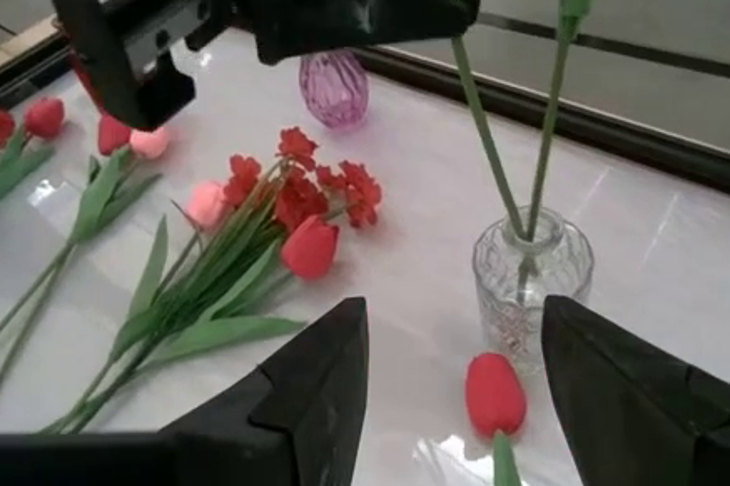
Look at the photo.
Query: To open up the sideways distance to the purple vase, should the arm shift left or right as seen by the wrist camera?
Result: right
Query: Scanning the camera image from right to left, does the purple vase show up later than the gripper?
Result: yes
